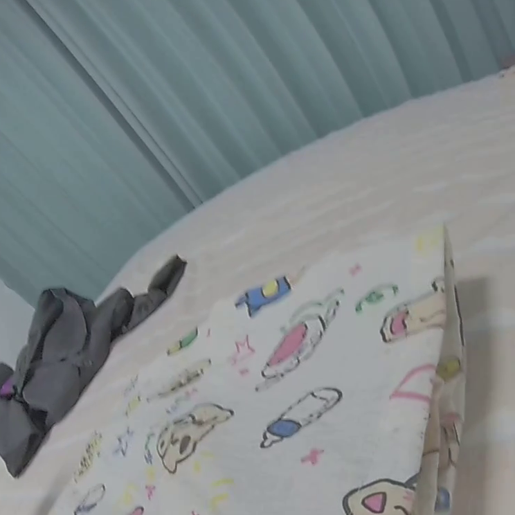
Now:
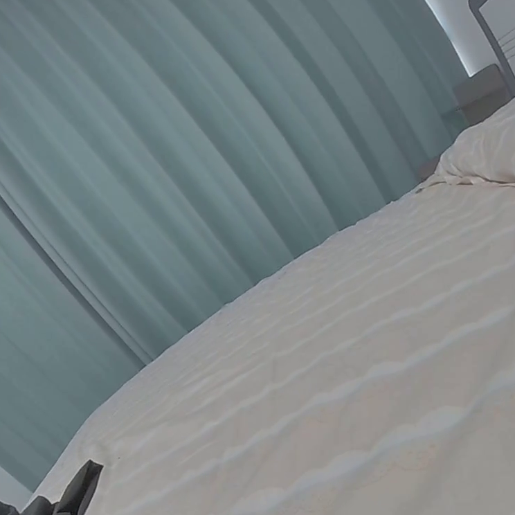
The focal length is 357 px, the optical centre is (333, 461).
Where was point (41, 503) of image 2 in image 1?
[123, 293]
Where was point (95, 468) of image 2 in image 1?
[180, 262]
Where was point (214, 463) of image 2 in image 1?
[326, 229]
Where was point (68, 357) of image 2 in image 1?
[117, 200]
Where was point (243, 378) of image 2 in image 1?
[340, 189]
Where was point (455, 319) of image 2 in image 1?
out of view
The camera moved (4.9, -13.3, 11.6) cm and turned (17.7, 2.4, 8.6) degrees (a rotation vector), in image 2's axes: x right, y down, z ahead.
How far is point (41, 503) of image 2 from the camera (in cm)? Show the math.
In image 1: (123, 293)
Lens distortion: too large to triangulate
Estimated depth ≈ 49.7 cm
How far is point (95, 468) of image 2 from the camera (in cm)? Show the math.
In image 1: (180, 262)
Lens distortion: too large to triangulate
Estimated depth ≈ 51.6 cm
